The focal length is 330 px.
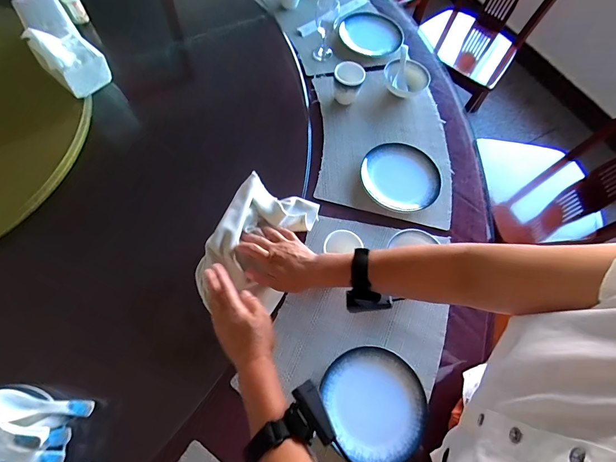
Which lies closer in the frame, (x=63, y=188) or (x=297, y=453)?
(x=297, y=453)

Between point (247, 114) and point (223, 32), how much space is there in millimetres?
244

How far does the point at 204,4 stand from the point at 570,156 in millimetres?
1534

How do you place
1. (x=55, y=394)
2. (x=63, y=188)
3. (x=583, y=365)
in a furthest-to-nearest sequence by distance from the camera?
(x=63, y=188)
(x=55, y=394)
(x=583, y=365)

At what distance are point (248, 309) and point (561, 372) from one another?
37.9 centimetres

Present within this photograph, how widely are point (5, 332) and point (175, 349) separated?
13.28 inches

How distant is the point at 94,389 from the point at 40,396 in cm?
26.7

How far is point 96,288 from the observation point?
2.579ft

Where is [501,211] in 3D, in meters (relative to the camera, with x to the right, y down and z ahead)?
(0.963, -0.096, 1.663)

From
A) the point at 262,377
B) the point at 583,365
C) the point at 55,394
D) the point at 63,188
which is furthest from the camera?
the point at 63,188

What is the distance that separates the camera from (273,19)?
92.6 centimetres

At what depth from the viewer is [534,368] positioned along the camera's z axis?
0.280 meters

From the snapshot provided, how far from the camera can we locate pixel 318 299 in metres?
0.633

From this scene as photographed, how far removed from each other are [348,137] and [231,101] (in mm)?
344

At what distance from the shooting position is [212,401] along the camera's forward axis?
1.795 feet

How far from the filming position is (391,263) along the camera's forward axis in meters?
0.451

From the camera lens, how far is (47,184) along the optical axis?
0.686 meters

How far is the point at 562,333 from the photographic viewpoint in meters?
0.275

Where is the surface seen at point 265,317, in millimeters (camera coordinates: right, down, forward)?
(-62, 129, 495)

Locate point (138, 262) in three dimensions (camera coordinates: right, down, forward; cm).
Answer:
(-42.0, 7.7, 82.6)

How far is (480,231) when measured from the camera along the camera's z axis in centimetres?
72.9

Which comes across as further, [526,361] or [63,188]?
[63,188]

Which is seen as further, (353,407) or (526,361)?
(353,407)
